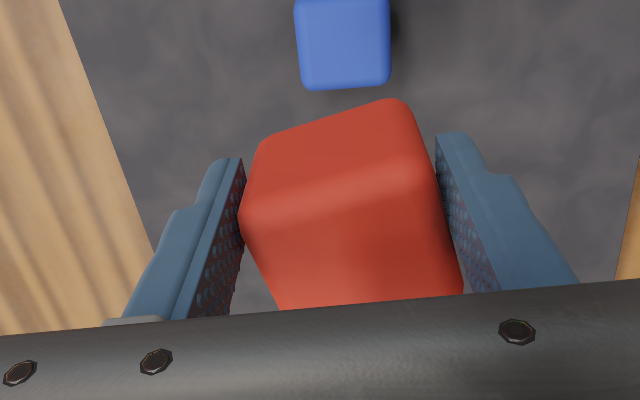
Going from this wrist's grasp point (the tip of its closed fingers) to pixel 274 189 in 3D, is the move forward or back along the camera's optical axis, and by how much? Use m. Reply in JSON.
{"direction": "back", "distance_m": 0.028}

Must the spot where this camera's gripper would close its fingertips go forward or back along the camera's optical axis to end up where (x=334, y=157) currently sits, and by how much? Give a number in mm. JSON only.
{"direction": "back", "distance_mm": 24}

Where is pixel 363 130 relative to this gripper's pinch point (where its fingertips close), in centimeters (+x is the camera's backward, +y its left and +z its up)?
(1.6, -0.6, 1.1)

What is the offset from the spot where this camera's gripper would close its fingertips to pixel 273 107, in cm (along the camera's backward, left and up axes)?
(-20.1, 4.0, 5.7)

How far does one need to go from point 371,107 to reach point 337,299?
61mm

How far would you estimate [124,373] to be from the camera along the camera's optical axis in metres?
0.07

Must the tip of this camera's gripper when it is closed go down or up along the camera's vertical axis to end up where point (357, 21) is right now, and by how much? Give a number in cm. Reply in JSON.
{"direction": "up", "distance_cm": 9.1}

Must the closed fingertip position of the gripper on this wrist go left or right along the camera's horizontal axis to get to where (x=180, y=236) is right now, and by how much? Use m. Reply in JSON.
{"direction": "left", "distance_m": 0.040}

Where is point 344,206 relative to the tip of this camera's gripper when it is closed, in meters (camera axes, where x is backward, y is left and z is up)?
(0.035, 0.000, -0.010)

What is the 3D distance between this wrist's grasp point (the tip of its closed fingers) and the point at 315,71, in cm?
15.2

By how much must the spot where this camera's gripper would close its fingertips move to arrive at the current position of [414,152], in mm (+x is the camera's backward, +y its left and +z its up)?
(34, -18, 3)

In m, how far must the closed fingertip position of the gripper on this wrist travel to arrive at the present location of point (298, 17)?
0.15

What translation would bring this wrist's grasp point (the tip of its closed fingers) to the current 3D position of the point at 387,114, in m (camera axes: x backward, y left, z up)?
(0.012, -0.014, 0.017)

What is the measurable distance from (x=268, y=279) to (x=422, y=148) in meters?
0.06

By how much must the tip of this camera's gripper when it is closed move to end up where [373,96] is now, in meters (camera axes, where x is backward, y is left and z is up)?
(-0.196, -0.031, 0.064)

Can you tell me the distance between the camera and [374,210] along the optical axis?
129 mm

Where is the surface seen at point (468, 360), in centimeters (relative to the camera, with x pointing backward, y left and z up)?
(-6.6, -1.9, -2.1)

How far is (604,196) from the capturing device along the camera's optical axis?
1.304 ft

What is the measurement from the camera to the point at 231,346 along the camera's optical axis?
0.07 metres

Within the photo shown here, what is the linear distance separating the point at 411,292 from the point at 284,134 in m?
0.07
